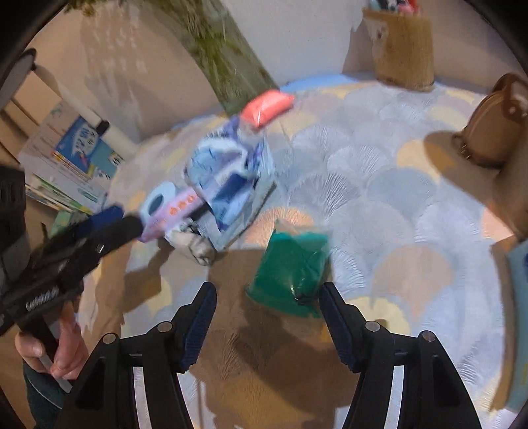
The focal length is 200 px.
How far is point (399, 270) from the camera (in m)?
0.108
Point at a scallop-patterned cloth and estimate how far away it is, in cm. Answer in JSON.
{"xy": [396, 198], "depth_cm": 12.6}
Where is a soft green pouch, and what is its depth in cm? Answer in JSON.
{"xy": [290, 271], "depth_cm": 11.1}
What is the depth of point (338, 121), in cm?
17.7
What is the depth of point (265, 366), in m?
0.115
